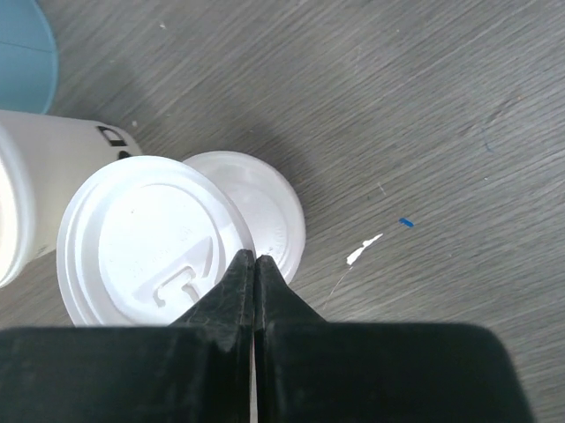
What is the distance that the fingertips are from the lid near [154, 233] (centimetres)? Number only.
4.6
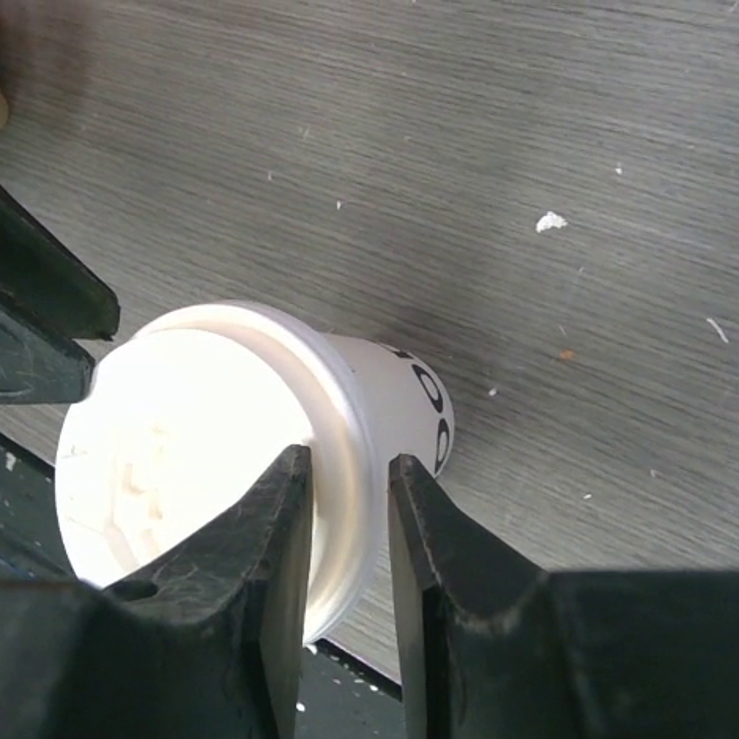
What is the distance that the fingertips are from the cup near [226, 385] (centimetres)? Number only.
3.4
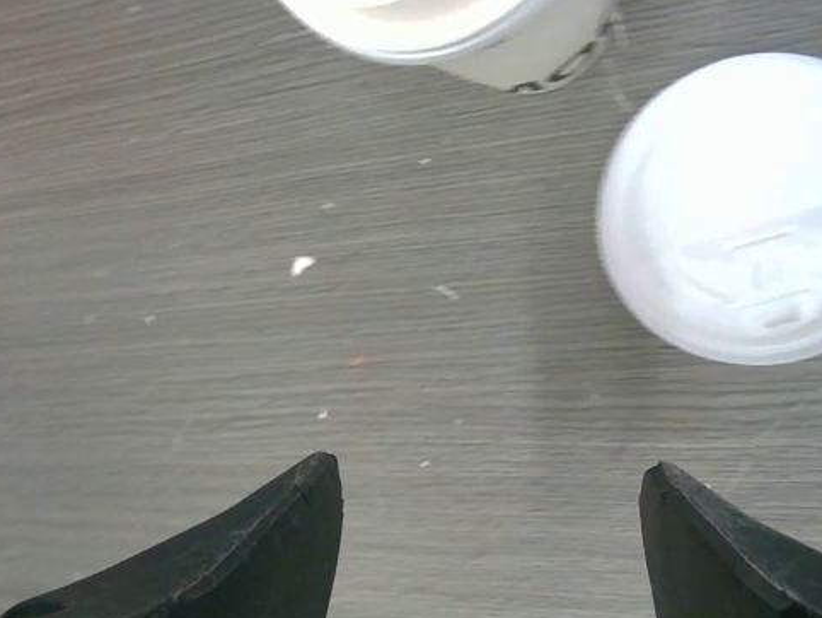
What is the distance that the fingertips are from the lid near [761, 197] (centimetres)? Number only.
13.6
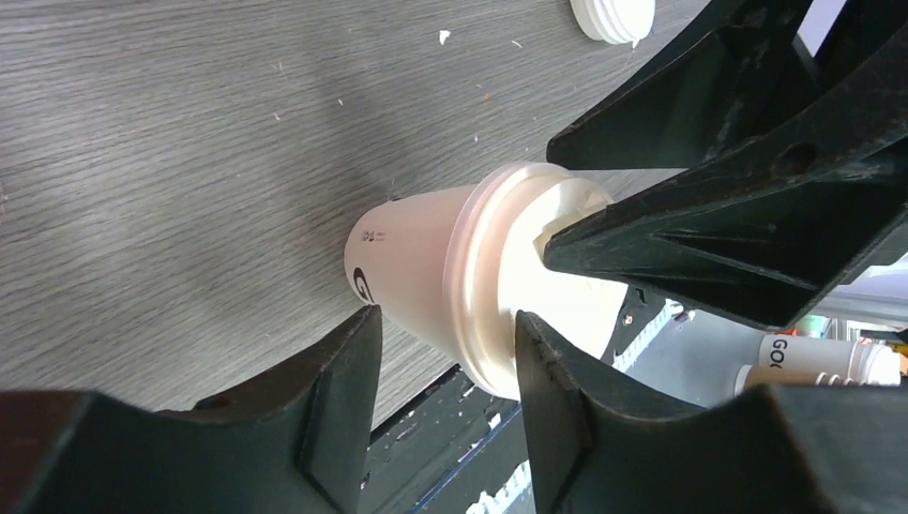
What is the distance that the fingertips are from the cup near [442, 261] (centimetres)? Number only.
2.0
